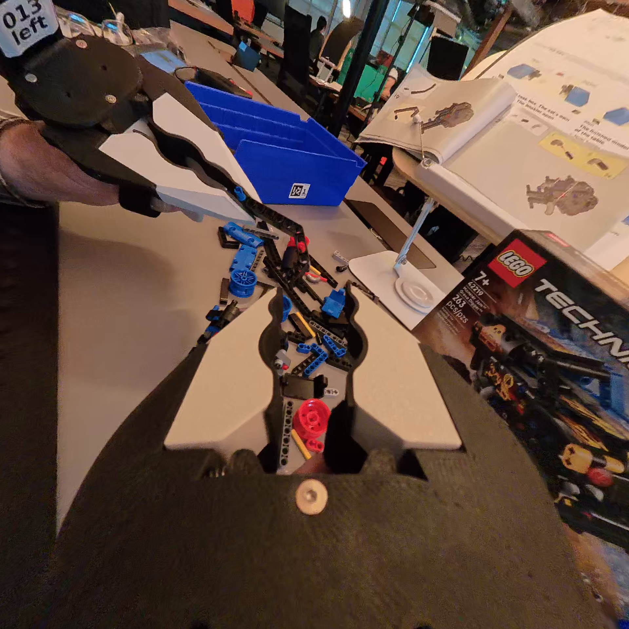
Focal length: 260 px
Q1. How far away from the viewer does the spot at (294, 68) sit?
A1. I'd estimate 2.220 m.

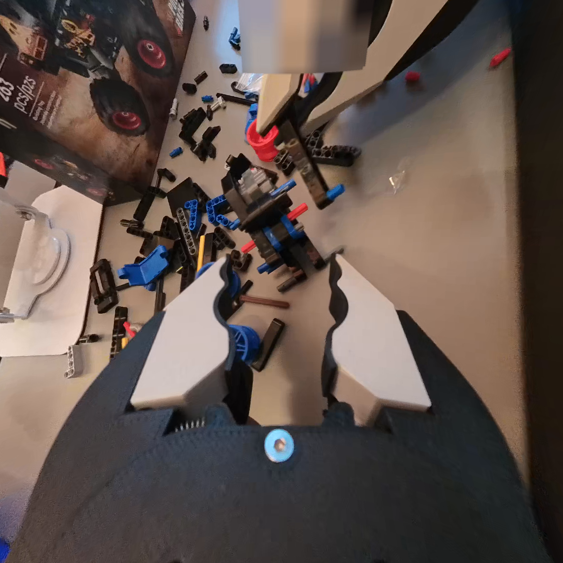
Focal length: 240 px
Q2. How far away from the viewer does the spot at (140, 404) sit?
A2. I'd estimate 0.060 m.

